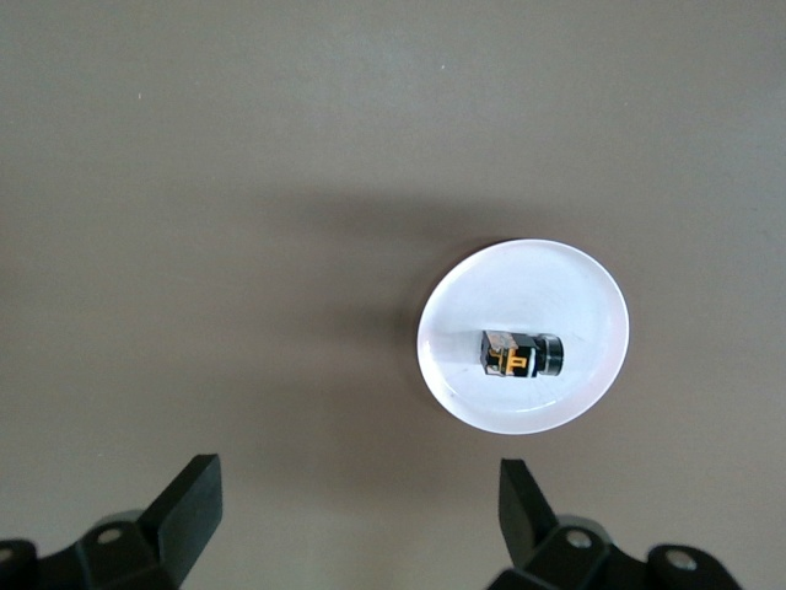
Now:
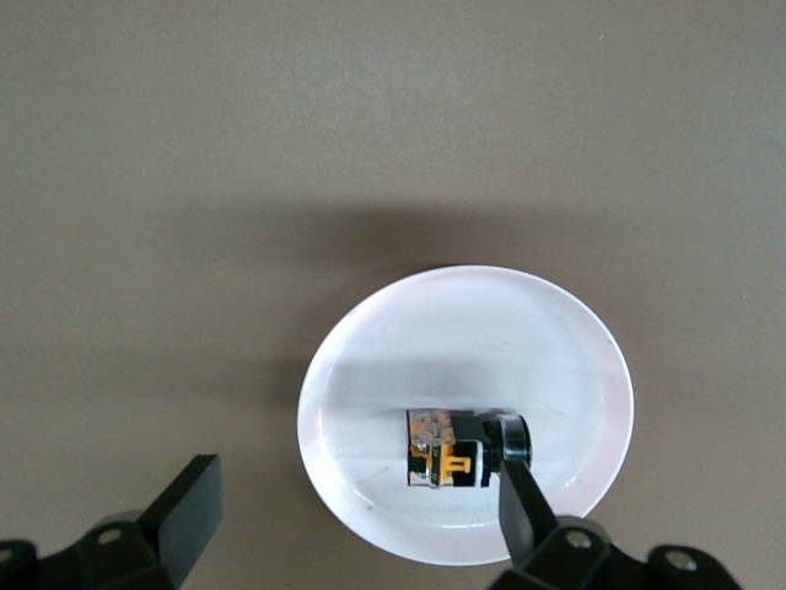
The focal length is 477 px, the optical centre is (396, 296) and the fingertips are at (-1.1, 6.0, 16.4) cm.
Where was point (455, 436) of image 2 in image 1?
[517, 344]
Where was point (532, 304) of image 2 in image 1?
[569, 266]
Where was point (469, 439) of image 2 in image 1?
[527, 345]
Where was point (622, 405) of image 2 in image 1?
[621, 335]
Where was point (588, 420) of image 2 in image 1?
[599, 345]
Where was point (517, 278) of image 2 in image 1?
[561, 249]
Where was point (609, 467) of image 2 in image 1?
[609, 375]
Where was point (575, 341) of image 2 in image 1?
[595, 292]
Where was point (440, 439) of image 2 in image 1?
[508, 345]
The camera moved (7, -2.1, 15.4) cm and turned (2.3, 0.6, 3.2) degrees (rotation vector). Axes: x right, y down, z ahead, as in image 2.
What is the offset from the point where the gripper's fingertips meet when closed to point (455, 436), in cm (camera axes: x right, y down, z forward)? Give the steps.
In image 1: (517, 344)
Lens distortion: small
With the camera's turn undone = (517, 344) rotated by (-2.3, -0.6, -3.2) degrees = (515, 357)
Disparity in y = 357 - 436 = -79 px
Pixels from centre = 357 - 296 = 61 px
Depth = (focal length * move down - pixels from centre * move ahead) / disparity = (477 * (-2.1) - 61 * 15.4) / (-79) = (-1001.7 - 939.4) / (-79) = -1941.1 / (-79) = 24.6 cm
Right of the camera = (x - centre x) * depth / focal length = (455 - 396) * 24.6 / 477 = 3.0 cm
Down from the camera = (y - centre y) * depth / focal length = (436 - 296) * 24.6 / 477 = 7.2 cm
From the fingertips = (right, down, depth) - fingertips = (3.0, 7.2, 24.6) - (-1.1, 6.0, 16.4) = (4.1, 1.2, 8.2) cm
Between the fingers? no
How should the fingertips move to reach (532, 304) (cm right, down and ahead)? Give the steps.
In image 1: (569, 266)
Lens distortion: small
With the camera's turn undone = (569, 266) rotated by (-2.3, -0.6, -3.2) degrees = (562, 276)
Disparity in x = 562 - 532 = 30 px
Pixels from centre = 562 - 396 = 166 px
Depth = (focal length * move right - pixels from centre * move ahead) / disparity = (477 * 7 - 166 * 15.4) / 30 = (3339 - 2556.4) / 30 = 782.6 / 30 = 26.1 cm
Right of the camera = (x - centre x) * depth / focal length = (532 - 396) * 26.1 / 477 = 7.4 cm
Down from the camera = (y - centre y) * depth / focal length = (304 - 296) * 26.1 / 477 = 0.4 cm
From the fingertips = (right, down, depth) - fingertips = (7.4, 0.4, 26.1) - (-1.1, 6.0, 16.4) = (8.5, -5.6, 9.7) cm
Between the fingers? no
